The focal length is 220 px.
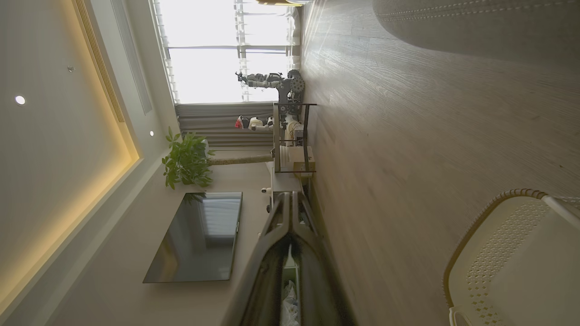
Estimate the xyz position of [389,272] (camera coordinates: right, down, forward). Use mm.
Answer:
(412, 457, 933)

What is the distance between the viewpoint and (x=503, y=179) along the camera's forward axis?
1.428 ft

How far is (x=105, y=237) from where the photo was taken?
2496mm

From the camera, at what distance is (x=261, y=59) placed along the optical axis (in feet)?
11.645

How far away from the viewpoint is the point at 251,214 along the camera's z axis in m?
2.581

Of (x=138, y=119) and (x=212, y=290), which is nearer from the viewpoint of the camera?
(x=212, y=290)

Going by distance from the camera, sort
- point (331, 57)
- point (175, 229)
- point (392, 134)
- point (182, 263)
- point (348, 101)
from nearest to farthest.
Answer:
point (392, 134), point (348, 101), point (331, 57), point (182, 263), point (175, 229)

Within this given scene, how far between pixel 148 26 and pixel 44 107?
187.5cm

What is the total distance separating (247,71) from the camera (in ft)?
11.918

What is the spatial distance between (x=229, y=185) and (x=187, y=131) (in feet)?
5.484

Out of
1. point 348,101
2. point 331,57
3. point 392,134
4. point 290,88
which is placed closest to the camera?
point 392,134

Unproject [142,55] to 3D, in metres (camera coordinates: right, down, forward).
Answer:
(-2.283, -1.665, 3.448)

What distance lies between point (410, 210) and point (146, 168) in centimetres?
386.8

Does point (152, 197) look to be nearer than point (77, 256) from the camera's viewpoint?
No

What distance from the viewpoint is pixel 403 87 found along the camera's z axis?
0.768m

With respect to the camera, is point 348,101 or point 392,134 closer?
point 392,134

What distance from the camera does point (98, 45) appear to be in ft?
8.634

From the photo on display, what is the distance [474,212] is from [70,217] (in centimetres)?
340.1

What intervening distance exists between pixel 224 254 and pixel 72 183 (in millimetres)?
1924

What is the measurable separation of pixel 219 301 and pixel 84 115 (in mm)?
2657

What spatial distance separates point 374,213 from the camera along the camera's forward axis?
1.044 metres

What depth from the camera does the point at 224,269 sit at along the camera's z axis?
6.512 ft

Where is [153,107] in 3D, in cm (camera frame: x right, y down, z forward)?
(-231.0, -93.0, 379.1)
